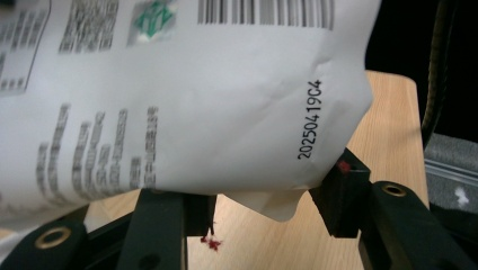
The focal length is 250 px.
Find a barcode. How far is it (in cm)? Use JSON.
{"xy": [284, 16], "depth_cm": 6.6}
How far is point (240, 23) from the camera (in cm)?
6.7
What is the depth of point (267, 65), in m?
0.064
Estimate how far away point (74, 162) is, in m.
0.072
